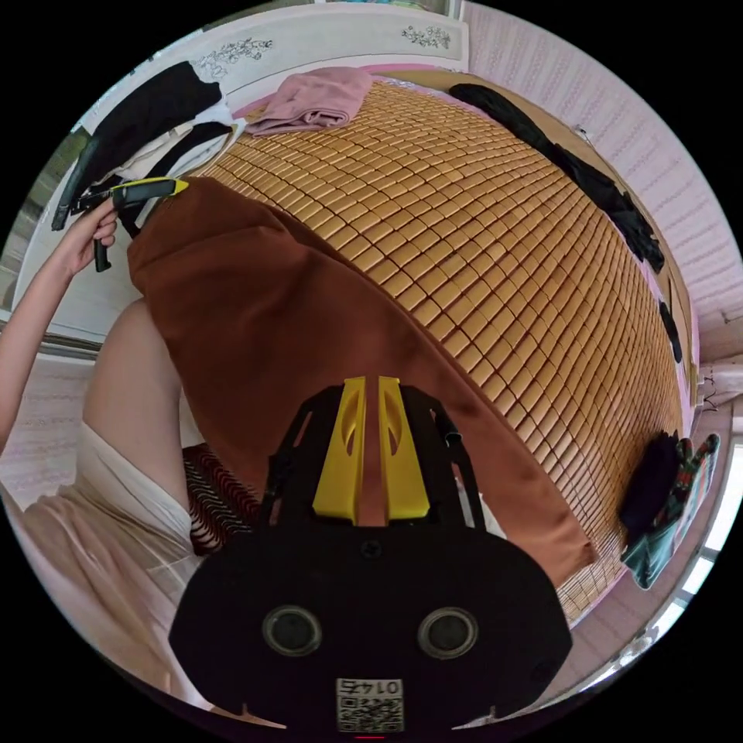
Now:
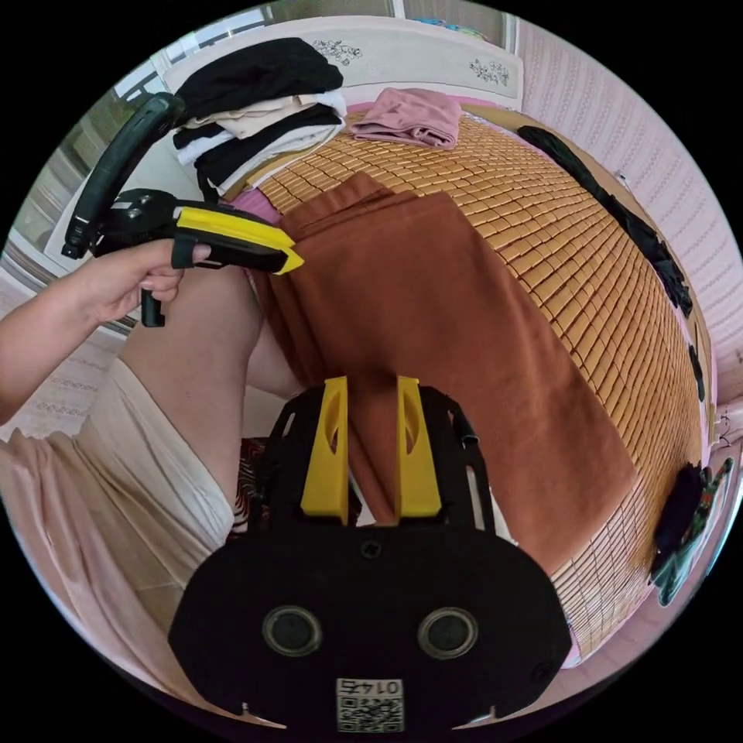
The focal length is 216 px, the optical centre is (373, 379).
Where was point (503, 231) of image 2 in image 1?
[377, 206]
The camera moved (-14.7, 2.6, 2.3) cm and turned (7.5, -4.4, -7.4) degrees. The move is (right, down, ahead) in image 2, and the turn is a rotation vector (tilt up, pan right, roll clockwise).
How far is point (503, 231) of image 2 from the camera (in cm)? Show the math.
Match in image 1: (377, 206)
Lens distortion: too large to triangulate
Estimated depth ≈ 25.4 cm
